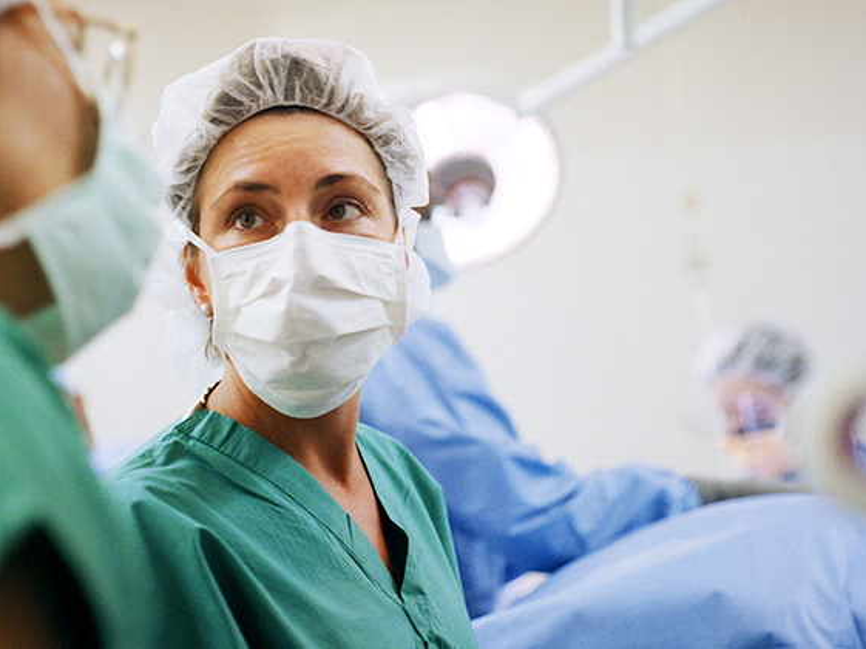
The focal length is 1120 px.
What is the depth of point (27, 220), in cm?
50.0
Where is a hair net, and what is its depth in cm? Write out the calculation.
Location: (243, 101)
Edge pixels: (150, 292), (351, 48)
Span in pixels = √((351 - 150)² + (292 - 48)²) = 316 px
Physical span ≈ 22.5 cm
Depth = focal length × physical span / span in pixels = 1120 × 22.5 / 316 = 79.7 cm
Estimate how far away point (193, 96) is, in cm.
79.2
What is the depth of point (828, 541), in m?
0.857
